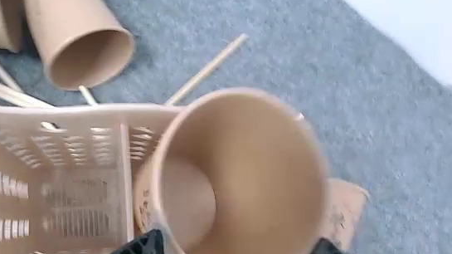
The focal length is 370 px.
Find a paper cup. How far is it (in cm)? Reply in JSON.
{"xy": [84, 46], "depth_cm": 32.2}
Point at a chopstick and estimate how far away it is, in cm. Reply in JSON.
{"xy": [215, 62], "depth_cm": 35.9}
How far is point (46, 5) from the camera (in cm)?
27.0
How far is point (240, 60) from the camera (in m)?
0.368
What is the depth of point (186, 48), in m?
0.354
